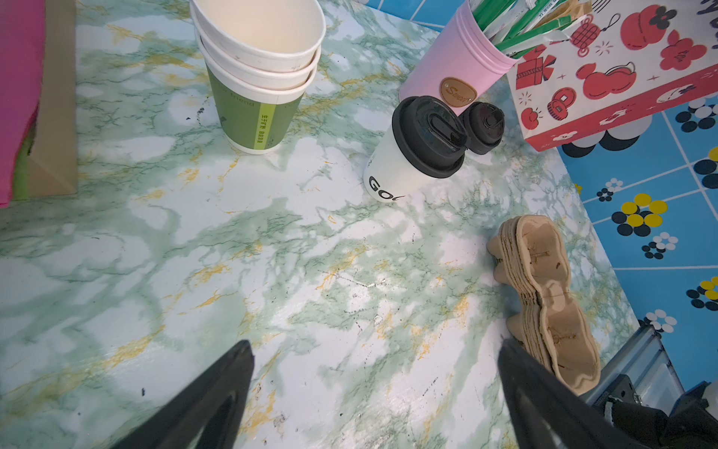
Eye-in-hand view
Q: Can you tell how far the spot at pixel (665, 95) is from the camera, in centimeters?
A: Depth: 36.9 centimeters.
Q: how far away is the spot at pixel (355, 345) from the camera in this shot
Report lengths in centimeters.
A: Around 26.8 centimeters.
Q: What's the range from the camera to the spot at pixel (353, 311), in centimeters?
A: Roughly 27.9 centimeters from the viewpoint.
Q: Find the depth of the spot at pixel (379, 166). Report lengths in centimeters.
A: Roughly 29.0 centimeters.
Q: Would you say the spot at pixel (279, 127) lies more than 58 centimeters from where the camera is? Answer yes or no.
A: No.
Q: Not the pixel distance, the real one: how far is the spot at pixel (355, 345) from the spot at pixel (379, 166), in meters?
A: ~0.186 meters
